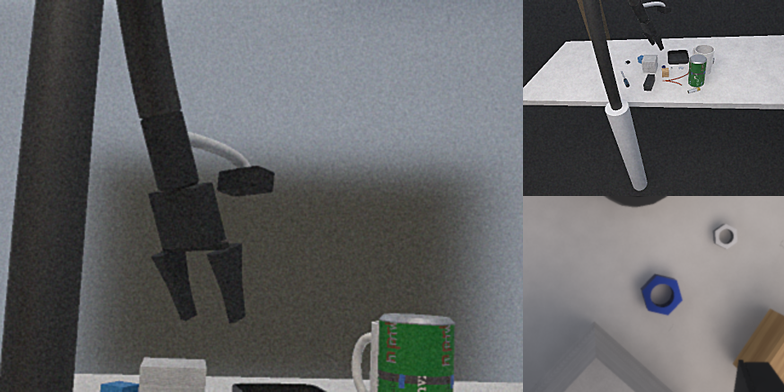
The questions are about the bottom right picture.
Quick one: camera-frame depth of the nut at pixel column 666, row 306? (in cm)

Approx. 23.6 centimetres

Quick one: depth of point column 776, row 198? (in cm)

Approx. 24.3 centimetres

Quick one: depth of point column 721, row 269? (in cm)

Approx. 24.5 centimetres

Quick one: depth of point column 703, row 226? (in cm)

Approx. 24.1 centimetres

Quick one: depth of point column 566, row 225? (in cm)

Approx. 23.3 centimetres

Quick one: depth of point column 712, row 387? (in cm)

Approx. 25.3 centimetres

